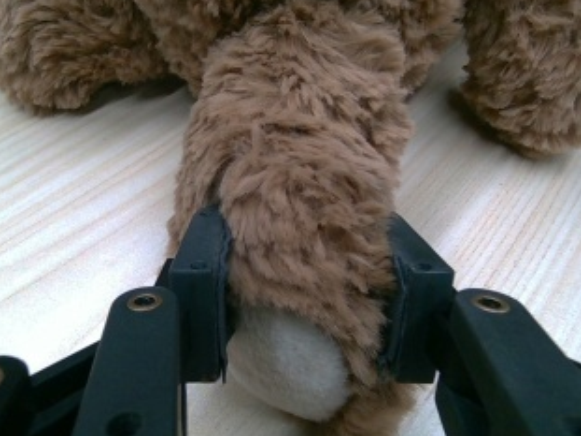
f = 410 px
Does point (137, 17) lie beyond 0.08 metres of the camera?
Yep.
